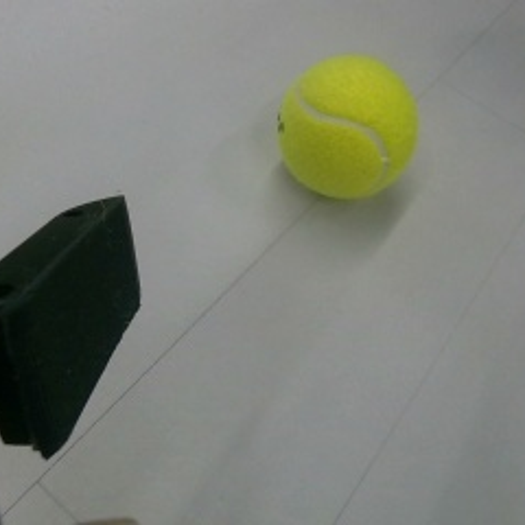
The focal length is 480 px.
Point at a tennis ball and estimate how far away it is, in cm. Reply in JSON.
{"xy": [348, 112], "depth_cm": 19.8}
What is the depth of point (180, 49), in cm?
28.9
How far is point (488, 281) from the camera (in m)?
0.24
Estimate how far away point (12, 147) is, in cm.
23.2
